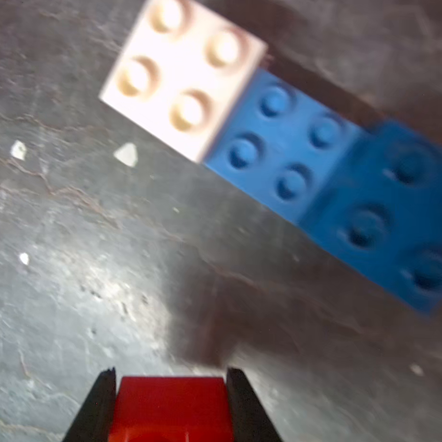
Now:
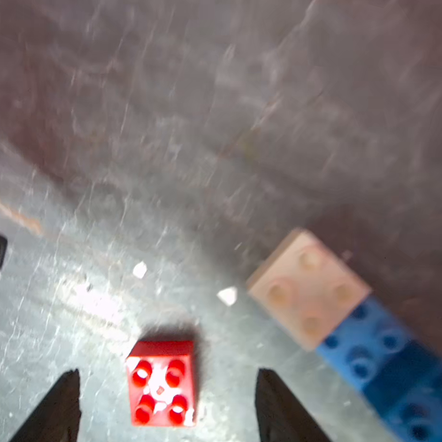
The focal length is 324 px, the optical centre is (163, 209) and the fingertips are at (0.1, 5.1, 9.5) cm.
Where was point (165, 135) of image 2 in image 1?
out of view
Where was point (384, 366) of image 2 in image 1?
[325, 179]
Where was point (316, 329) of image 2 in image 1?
[197, 122]
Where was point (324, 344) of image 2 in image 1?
[226, 158]
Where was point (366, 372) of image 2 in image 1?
[299, 192]
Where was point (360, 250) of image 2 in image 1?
[283, 42]
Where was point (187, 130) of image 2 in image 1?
out of view
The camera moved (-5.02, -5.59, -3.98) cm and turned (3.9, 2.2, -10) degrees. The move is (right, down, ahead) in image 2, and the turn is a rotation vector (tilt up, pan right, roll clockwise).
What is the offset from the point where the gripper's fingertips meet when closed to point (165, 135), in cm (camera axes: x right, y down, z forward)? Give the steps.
Same point in image 1: out of view, so can't triangulate
Depth by eye ≈ 17.4 cm
Right of the camera ≈ 0.1 cm
Down from the camera ≈ -3.7 cm
From the fingertips = (right, down, depth) − fingertips = (0.1, -3.7, 17.4) − (0.1, 5.1, 9.5) = (0.0, -8.8, 7.9) cm
Between the fingers? no
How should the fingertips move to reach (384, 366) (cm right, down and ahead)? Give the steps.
Same point in image 1: (325, 179)
Lens distortion: small, but non-square pixels can throw off triangulation
Depth by eye ≈ 13.6 cm
Right of the camera ≈ 9.3 cm
Down from the camera ≈ 6.2 cm
From the fingertips = (right, down, depth) − fingertips = (9.3, 6.2, 13.6) − (0.1, 5.1, 9.5) = (9.2, 1.1, 4.1) cm
Between the fingers? no
